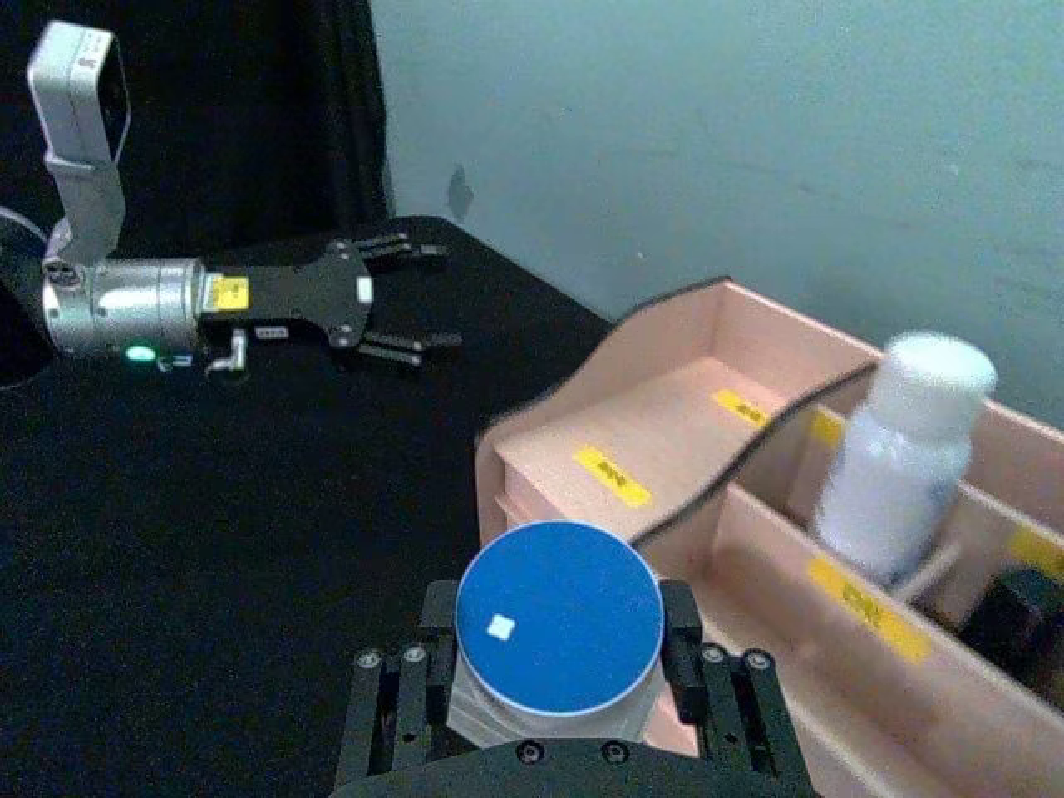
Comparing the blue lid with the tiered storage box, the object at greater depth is the tiered storage box.
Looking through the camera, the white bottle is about 23.7 centimetres away.
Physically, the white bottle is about 9.6 centimetres in length.
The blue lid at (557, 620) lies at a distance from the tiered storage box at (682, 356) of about 30.0 centimetres.
